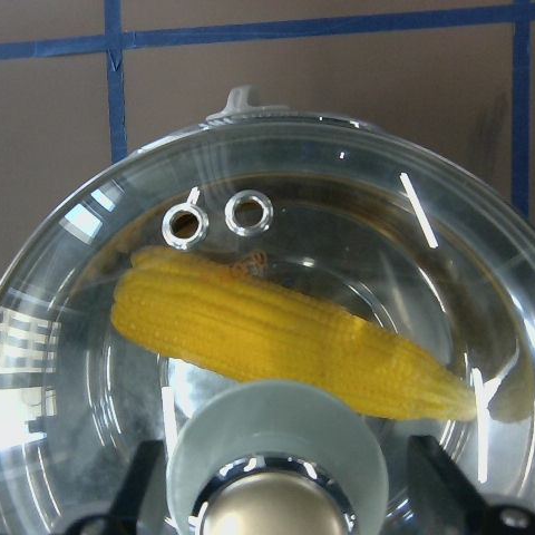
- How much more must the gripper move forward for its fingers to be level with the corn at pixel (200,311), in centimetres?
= 7.3
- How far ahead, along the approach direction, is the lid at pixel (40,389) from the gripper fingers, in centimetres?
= 6.3
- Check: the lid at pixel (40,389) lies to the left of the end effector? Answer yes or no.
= yes
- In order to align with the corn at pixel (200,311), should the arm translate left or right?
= left
